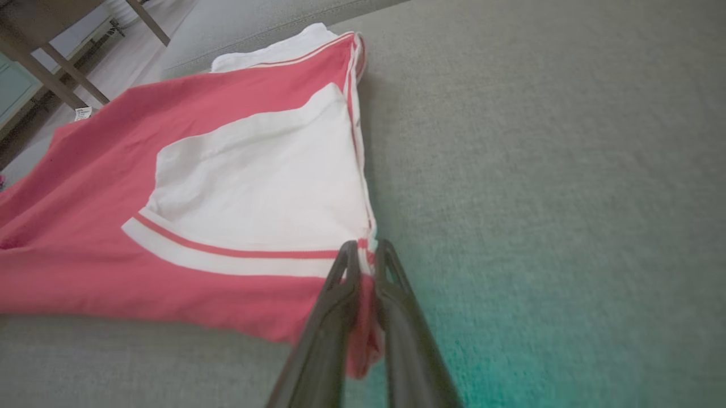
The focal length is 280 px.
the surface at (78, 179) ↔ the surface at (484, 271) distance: 12.2 inches
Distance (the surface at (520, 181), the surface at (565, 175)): 0.8 inches
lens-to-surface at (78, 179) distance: 8.7 inches
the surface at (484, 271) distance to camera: 4.7 inches
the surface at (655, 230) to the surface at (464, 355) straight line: 3.7 inches
